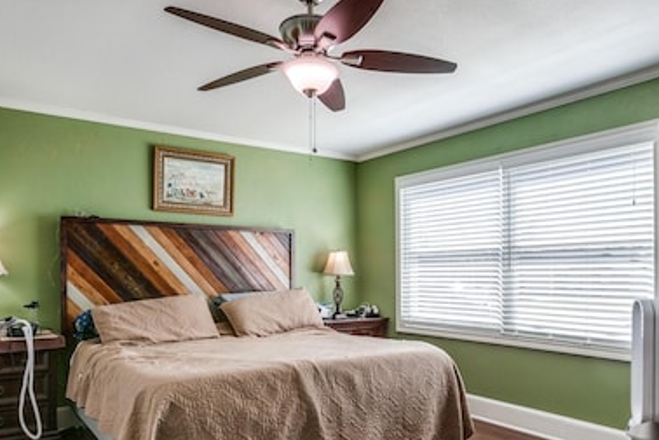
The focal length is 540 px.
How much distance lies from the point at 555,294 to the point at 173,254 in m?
3.00

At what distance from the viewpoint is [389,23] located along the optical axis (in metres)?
2.78

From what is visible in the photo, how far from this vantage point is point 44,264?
13.2 ft

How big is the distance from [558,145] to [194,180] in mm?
2925

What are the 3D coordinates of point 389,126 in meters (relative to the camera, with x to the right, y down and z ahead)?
(0.51, -0.77, 4.63)

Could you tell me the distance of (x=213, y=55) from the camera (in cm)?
315

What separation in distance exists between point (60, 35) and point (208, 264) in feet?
7.26

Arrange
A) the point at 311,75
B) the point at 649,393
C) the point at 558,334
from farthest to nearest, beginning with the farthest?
the point at 558,334 → the point at 649,393 → the point at 311,75

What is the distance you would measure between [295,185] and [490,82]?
7.46 ft

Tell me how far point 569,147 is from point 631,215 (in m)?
0.64

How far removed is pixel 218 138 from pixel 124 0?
2.35 m

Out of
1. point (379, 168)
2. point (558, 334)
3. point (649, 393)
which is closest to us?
point (649, 393)

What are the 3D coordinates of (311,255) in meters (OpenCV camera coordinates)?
(-0.18, 0.37, 5.35)

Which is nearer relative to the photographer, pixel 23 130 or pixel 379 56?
pixel 379 56

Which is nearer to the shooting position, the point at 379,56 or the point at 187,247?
the point at 379,56

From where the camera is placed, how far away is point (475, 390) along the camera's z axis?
14.0ft

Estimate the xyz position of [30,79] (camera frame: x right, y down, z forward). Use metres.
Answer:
(-1.90, -0.88, 3.55)

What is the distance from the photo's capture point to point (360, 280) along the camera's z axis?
558cm

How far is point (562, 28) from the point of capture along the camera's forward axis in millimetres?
2828

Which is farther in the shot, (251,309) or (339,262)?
(339,262)

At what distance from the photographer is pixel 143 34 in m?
2.89

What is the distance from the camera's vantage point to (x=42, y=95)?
3857 millimetres

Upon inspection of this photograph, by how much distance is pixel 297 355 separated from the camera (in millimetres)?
3007
